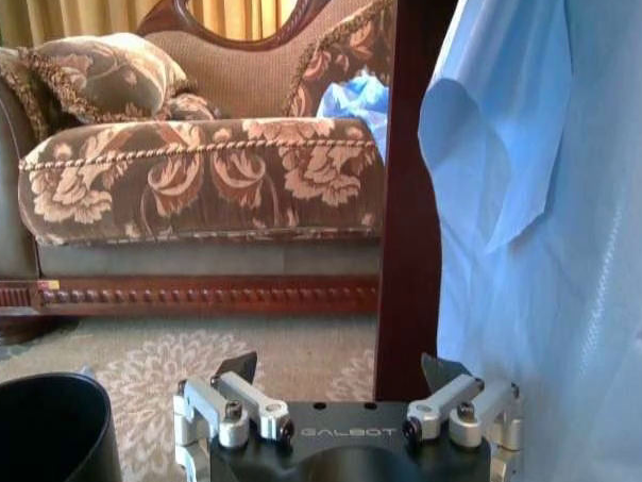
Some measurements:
Distance of the spot at pixel (349, 68) from the lens? Answer: roughly 1.405 meters
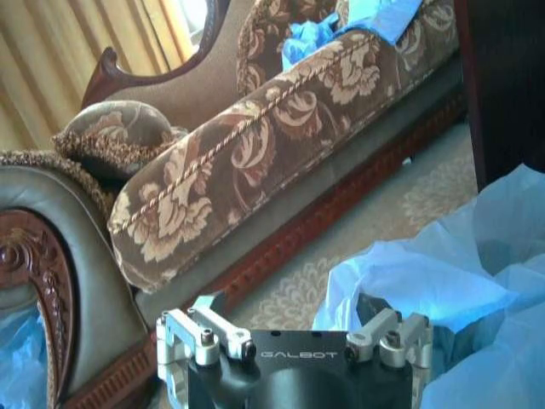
Distance of the spot at pixel (91, 148) from the lens? Answer: roughly 0.723 meters
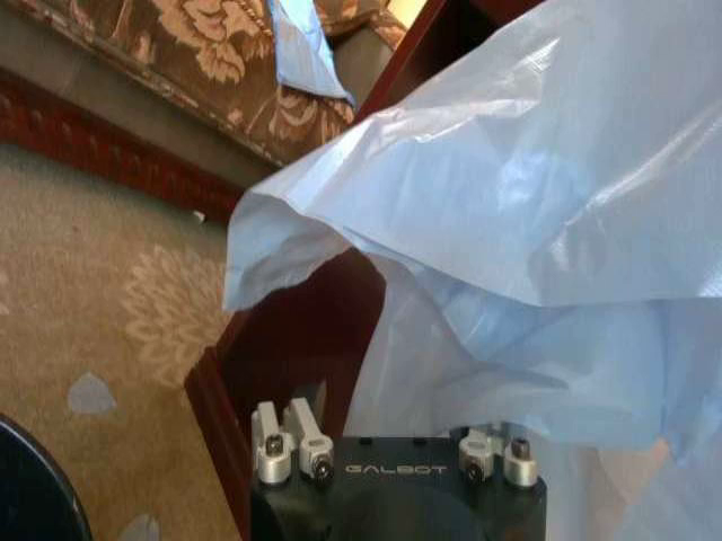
Distance of the spot at pixel (76, 157) from the lens? Answer: roughly 0.651 meters
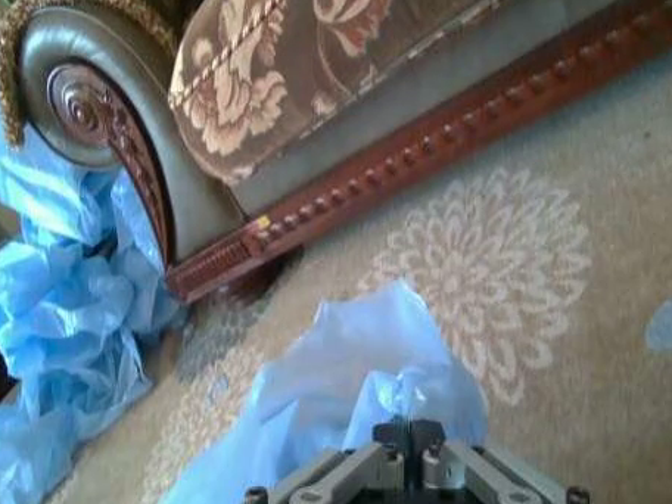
Distance of the spot at pixel (183, 354) from the lens? Answer: roughly 1.236 meters
